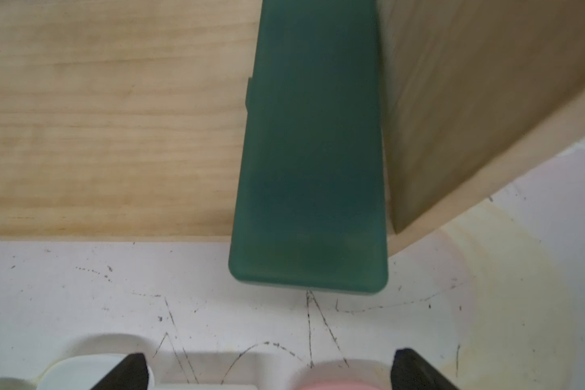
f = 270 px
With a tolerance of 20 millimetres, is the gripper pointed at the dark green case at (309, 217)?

no

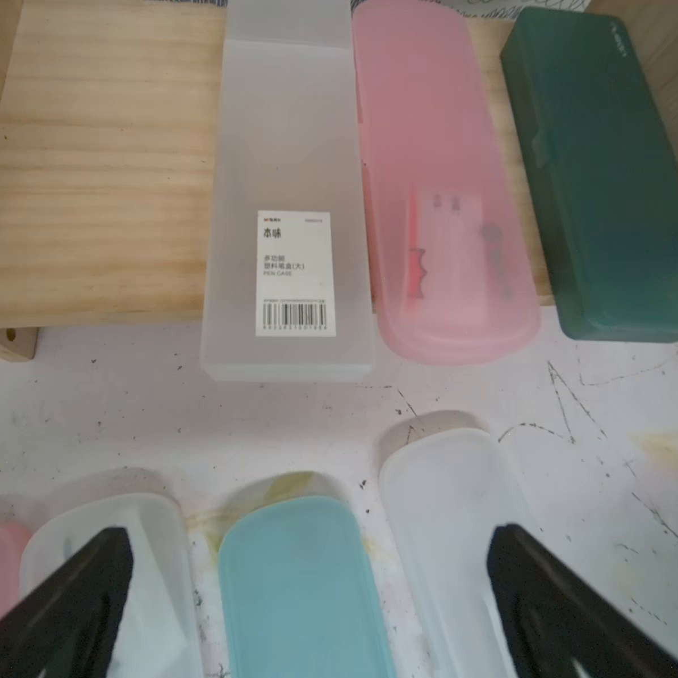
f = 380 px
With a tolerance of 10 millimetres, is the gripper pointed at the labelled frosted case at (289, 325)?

no

